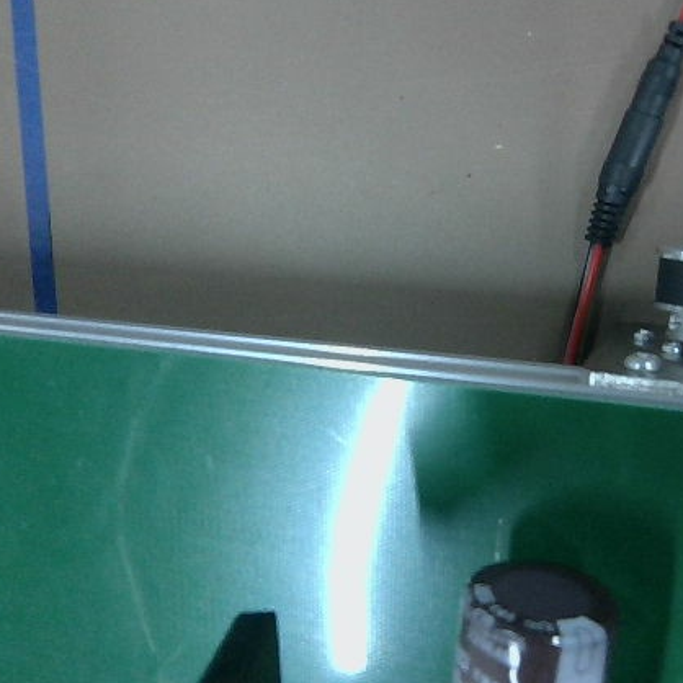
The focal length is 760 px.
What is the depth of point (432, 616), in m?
0.174
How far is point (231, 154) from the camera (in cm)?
24.4
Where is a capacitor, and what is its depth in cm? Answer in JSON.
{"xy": [530, 677], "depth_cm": 14.2}
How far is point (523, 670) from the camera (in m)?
0.142
